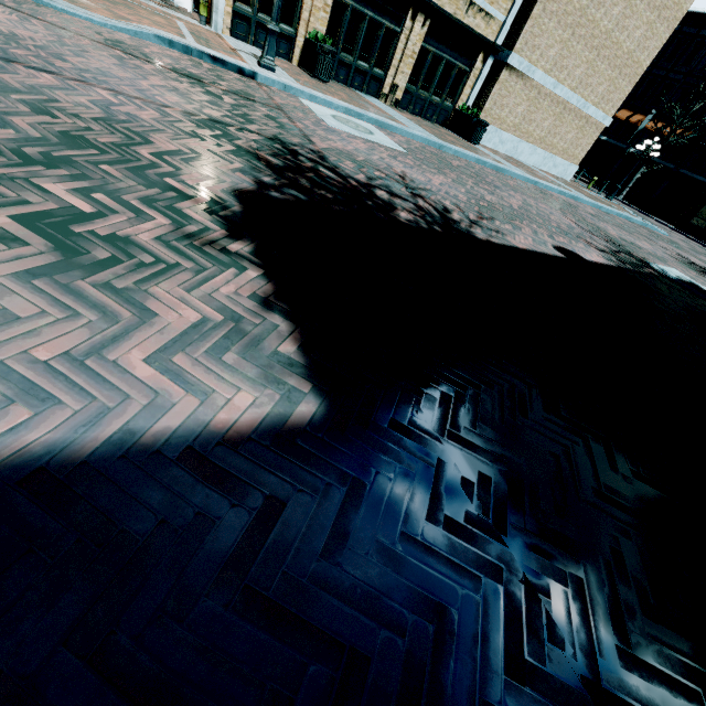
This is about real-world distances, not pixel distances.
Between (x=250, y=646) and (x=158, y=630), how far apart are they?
248mm

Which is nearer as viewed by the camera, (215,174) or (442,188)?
(215,174)

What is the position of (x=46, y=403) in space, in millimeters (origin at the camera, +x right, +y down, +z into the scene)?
(-1080, 177, 1245)

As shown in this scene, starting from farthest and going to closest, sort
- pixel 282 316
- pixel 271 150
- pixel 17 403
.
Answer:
1. pixel 271 150
2. pixel 282 316
3. pixel 17 403

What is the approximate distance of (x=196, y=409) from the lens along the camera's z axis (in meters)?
1.43

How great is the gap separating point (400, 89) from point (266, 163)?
47.2 ft

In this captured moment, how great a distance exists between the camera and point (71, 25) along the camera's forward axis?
5488mm

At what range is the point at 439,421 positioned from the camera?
1.90 m

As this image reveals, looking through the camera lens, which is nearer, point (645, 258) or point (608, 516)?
point (608, 516)

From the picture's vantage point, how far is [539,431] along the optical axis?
7.07 feet

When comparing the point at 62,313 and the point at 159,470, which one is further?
the point at 62,313

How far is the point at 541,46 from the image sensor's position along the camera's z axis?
15.9 meters

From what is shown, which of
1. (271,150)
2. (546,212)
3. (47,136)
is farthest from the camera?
(546,212)

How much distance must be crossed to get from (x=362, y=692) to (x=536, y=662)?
0.64 m

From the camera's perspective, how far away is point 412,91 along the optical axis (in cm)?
1520

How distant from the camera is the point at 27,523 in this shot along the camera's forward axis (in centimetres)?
99

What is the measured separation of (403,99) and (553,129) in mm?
9715

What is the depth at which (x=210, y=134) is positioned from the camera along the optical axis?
4047 mm

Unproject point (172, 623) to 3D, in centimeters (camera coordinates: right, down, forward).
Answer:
(-48, 73, 95)

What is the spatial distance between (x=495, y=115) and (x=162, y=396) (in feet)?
70.2

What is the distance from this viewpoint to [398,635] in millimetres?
1110

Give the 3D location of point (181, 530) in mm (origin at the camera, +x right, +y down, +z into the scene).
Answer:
(-540, 557, 1110)

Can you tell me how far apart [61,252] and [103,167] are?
1209 mm
